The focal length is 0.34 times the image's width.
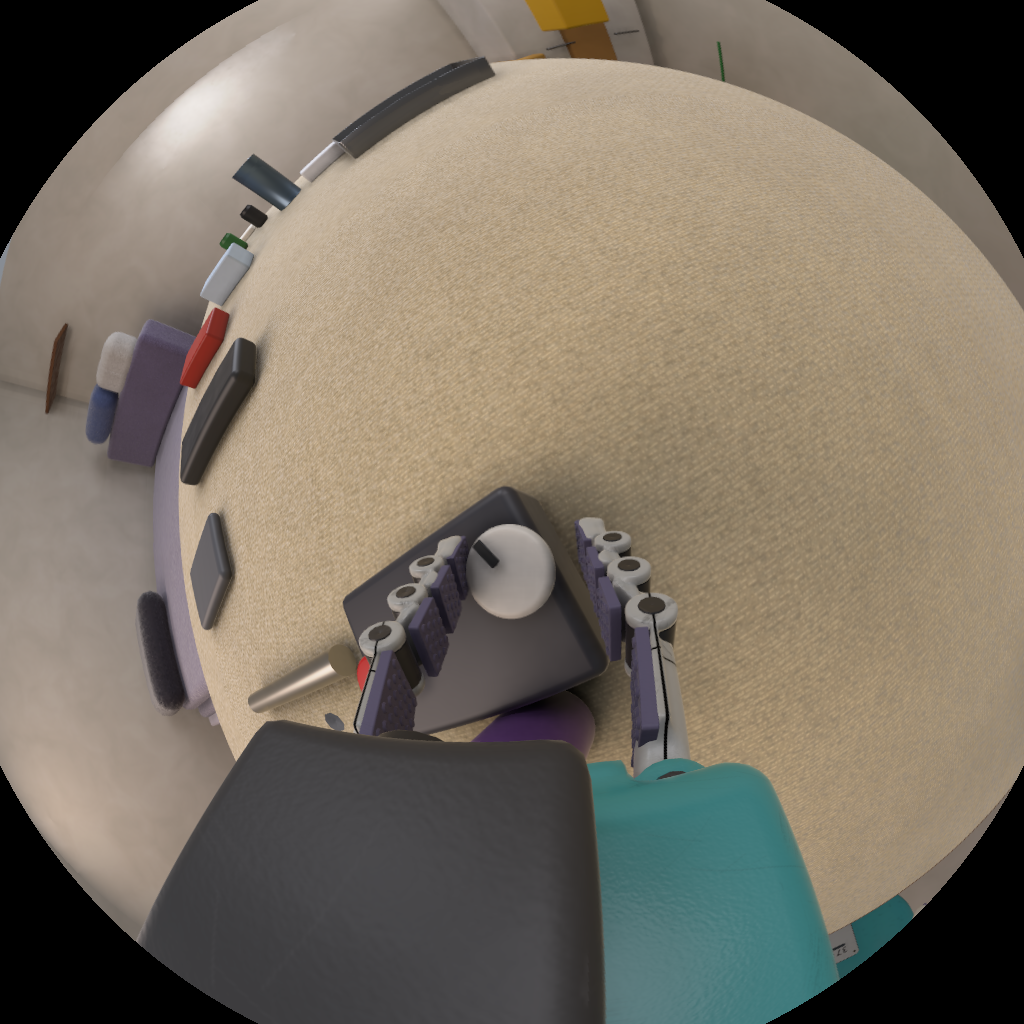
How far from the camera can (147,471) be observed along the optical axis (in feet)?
5.975

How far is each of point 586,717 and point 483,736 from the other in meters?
0.070

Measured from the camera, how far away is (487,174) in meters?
0.286

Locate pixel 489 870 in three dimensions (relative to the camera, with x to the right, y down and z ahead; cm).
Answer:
(-0.1, 2.0, 1.2)

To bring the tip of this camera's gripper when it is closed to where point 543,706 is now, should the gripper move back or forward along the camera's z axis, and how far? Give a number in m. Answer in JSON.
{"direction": "forward", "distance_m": 0.021}

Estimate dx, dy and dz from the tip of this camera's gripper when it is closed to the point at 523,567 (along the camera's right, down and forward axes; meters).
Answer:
(0.001, 0.000, -0.004)

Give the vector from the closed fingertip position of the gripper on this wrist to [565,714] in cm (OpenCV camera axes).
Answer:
(2.5, 8.8, 1.8)

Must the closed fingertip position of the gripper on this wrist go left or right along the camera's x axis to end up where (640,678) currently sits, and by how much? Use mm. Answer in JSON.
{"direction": "right", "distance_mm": 23}

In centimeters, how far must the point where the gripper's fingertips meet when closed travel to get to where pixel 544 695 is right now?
6.9

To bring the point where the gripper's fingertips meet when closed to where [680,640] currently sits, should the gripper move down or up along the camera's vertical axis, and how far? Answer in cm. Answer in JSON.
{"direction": "down", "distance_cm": 5.1}

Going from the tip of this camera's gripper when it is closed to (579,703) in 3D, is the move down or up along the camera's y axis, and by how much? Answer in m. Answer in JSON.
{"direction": "down", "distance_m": 0.092}

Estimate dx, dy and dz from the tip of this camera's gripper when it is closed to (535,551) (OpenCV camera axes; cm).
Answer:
(0.5, -0.7, -0.5)

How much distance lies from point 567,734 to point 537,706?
0.025 m

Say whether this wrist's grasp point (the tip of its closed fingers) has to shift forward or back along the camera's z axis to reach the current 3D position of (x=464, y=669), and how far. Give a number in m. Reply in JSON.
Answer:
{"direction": "forward", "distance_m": 0.024}

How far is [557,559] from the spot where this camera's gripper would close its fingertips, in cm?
3.0

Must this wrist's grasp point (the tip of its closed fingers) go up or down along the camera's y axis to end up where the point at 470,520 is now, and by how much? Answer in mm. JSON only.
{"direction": "up", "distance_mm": 19}

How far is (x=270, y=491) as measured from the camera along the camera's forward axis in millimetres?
352

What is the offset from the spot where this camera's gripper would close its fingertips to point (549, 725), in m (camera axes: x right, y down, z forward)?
(0.015, 0.084, 0.003)

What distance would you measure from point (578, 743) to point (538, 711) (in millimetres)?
28

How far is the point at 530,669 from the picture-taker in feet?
0.517
